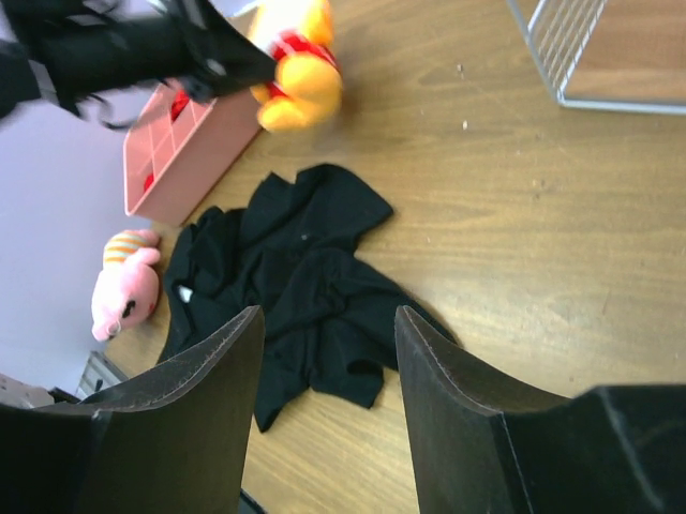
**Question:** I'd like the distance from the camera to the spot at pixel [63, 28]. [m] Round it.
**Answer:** 0.33

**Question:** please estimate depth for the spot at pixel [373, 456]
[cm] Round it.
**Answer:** 35

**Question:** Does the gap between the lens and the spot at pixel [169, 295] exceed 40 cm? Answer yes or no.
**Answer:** Yes

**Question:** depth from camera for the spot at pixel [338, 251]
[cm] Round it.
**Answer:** 42

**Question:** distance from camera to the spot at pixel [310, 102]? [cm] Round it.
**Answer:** 43

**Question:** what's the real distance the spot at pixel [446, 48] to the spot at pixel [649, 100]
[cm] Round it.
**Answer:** 21

